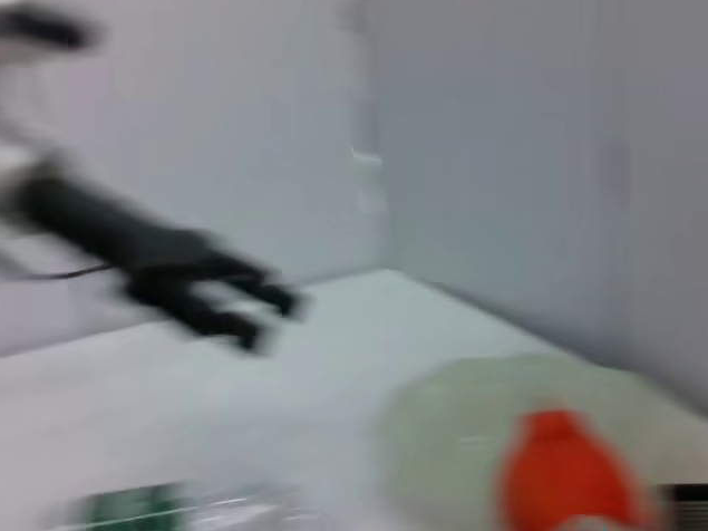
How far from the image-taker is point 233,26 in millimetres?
812

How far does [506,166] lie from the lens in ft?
2.299

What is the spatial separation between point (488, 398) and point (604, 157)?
0.765 feet

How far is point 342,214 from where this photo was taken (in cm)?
95.0

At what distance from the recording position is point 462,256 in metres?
0.813

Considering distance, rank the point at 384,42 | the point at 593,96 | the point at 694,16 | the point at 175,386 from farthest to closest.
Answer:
the point at 384,42 > the point at 175,386 > the point at 593,96 > the point at 694,16

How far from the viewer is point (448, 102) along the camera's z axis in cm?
75.1

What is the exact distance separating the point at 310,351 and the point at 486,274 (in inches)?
8.78

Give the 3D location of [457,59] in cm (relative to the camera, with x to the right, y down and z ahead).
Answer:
(11.0, -21.8, 71.7)

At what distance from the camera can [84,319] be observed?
83.1 centimetres

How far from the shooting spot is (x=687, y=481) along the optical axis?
0.470 meters

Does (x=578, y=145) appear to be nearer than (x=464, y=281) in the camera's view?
Yes

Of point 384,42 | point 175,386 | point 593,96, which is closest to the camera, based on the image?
point 593,96

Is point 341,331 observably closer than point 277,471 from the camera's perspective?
No

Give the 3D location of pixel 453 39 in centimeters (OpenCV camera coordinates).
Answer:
(10.4, -23.7, 71.2)

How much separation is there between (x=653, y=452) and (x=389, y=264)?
1.711 ft

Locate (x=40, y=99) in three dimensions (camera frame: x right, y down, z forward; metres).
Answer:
(-0.340, -0.180, 0.744)

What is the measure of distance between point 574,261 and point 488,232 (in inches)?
4.84

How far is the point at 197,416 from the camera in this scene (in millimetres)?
619

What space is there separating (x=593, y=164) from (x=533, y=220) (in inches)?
4.01

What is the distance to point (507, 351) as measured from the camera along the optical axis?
0.693 m

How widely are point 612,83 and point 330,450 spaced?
380 millimetres

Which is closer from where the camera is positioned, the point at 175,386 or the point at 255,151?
the point at 175,386
